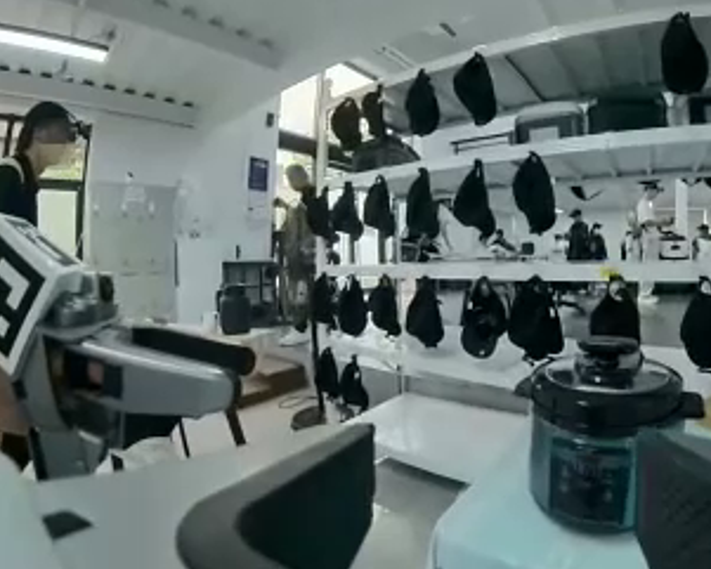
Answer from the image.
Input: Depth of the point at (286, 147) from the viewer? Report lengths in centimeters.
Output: around 562.2cm
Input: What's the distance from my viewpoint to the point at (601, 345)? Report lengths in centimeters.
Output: around 44.2cm
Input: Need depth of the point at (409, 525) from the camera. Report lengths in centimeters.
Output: around 135.6cm
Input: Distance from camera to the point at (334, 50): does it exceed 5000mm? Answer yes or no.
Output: no
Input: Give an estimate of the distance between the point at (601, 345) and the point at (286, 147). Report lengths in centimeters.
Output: around 582.0cm
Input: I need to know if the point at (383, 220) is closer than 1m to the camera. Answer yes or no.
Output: no
